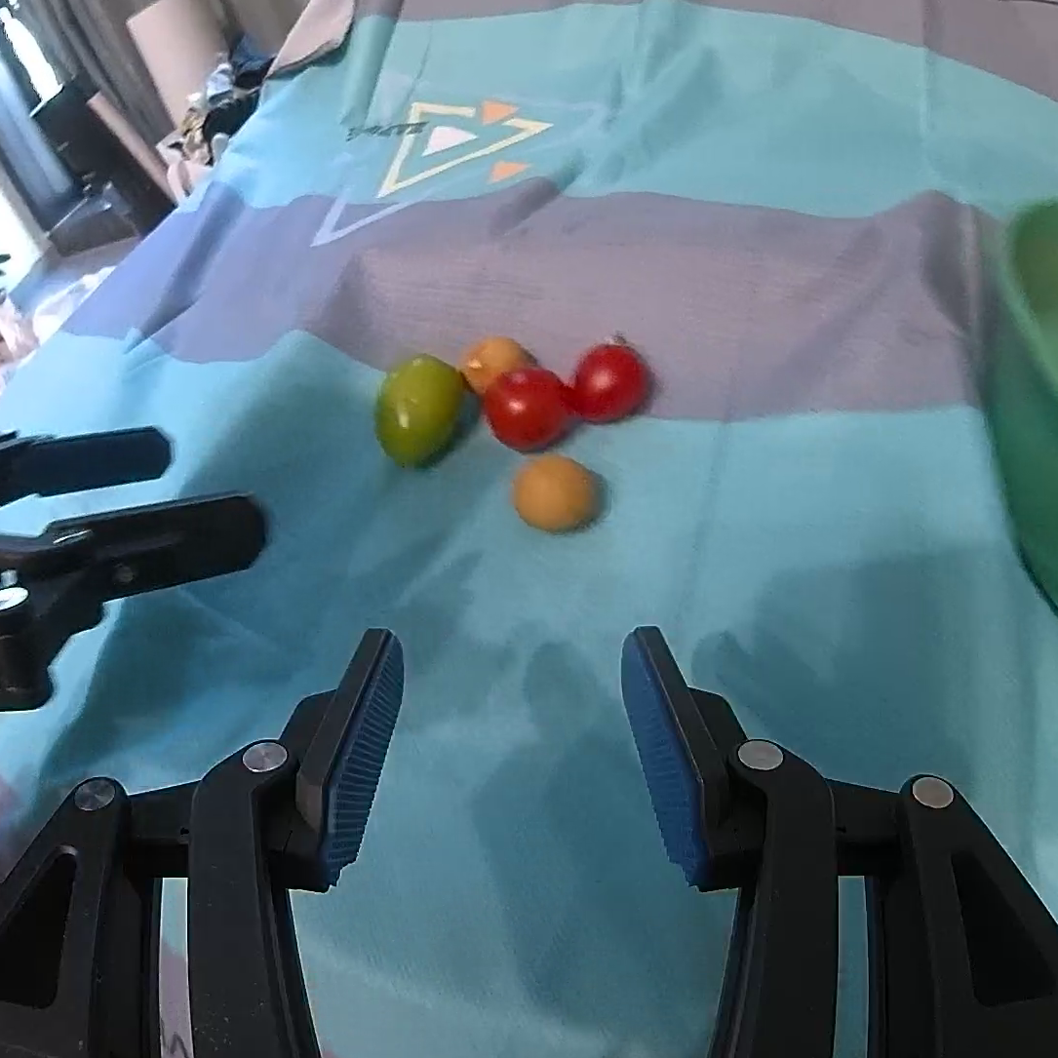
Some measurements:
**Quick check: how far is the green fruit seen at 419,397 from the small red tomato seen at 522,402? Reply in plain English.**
That's roughly 0.038 m.

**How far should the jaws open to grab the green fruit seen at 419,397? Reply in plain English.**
Maybe 0.032 m.

